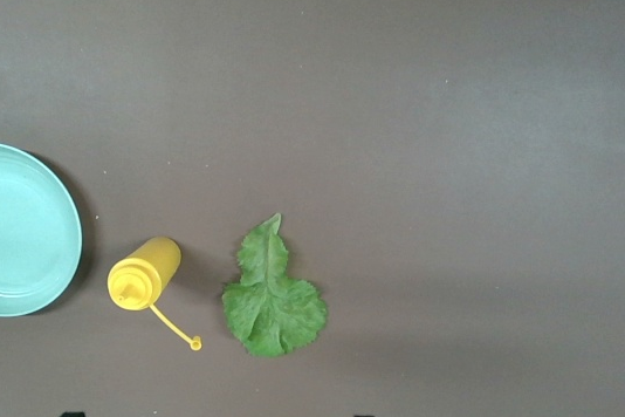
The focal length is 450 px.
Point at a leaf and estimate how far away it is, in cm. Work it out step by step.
Position in the image: (275, 312)
Edge pixels: (241, 245), (293, 348)
Apparent size = √((293 − 241)² + (348 − 245)²) = 115 px
Actual size ≈ 14.1 cm
Depth = focal length × actual size / apparent size = 450 × 14.1 / 115 = 55.2 cm
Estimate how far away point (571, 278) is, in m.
0.532
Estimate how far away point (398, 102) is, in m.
0.494
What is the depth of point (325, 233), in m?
0.526
